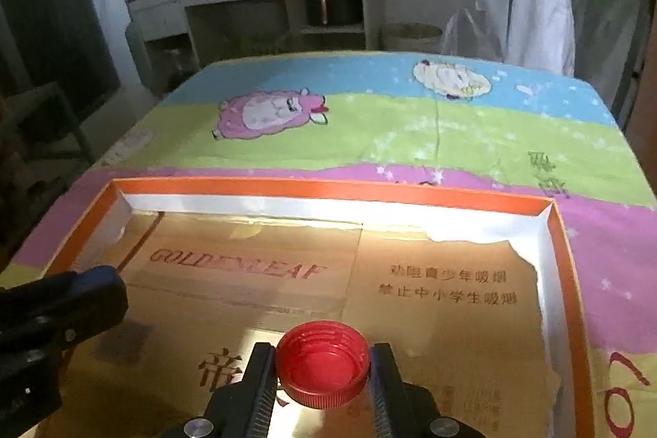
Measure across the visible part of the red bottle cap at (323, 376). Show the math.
True size ≈ 2.9 cm
Edges: (323, 320), (323, 410)
Size in the image = 410 − 320 = 90 px
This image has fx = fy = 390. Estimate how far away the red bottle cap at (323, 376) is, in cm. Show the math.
Depth = focal length × true size ÷ size in the image = 390 × 2.9 ÷ 90 = 12.6 cm
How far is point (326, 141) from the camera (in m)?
0.310
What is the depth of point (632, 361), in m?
0.152
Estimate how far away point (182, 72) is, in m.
1.791
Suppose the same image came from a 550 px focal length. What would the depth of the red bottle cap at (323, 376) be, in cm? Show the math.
Depth = focal length × true size ÷ size in the image = 550 × 2.9 ÷ 90 = 17.7 cm
